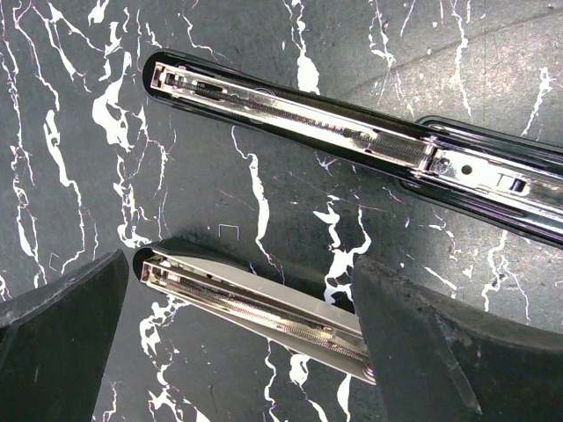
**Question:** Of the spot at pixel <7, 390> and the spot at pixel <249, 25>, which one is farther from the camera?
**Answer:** the spot at pixel <249, 25>

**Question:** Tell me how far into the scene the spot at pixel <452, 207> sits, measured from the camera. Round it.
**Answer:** about 18 cm

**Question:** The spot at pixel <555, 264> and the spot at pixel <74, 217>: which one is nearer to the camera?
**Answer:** the spot at pixel <555, 264>

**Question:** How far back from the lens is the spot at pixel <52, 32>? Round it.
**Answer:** about 23 cm

